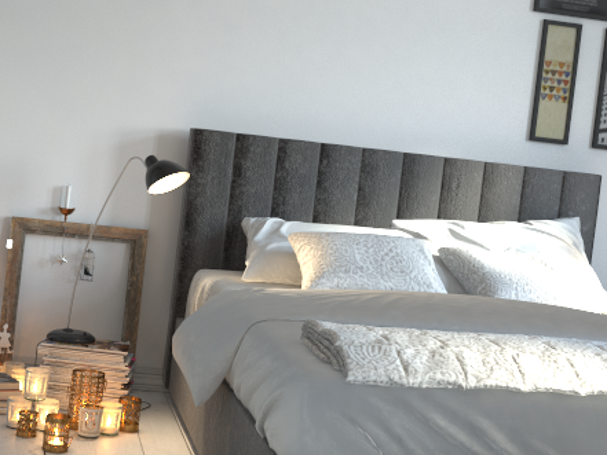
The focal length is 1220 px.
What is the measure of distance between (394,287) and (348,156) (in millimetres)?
838

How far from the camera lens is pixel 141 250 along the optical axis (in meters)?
4.75

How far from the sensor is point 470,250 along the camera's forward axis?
437 centimetres

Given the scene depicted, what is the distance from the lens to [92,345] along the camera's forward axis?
438 centimetres

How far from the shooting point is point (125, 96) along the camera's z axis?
4719mm

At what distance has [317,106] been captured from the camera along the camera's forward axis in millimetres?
4890

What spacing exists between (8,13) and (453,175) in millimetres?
1847

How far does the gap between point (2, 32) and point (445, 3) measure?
1777mm

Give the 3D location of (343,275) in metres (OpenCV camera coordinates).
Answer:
(0.13, 0.16, 4.06)

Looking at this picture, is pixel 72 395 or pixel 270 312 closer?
pixel 270 312

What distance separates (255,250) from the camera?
14.4 feet

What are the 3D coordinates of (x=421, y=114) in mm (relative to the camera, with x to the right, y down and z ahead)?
(481, -461, 4987)

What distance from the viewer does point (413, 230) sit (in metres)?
4.68

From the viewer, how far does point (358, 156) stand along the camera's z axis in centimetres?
478

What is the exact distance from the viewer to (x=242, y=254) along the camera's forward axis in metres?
4.71

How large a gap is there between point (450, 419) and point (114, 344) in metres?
1.98

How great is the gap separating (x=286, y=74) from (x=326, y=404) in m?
2.35

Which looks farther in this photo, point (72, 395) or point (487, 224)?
point (487, 224)

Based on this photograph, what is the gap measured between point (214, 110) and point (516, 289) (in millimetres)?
1398

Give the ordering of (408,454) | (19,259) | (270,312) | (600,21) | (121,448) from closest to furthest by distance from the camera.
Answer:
(408,454) < (270,312) < (121,448) < (19,259) < (600,21)

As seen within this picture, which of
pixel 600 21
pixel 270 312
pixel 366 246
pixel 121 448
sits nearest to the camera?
pixel 270 312

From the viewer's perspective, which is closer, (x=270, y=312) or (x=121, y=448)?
(x=270, y=312)

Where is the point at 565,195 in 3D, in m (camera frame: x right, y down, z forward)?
(1.05, -0.13, 4.98)
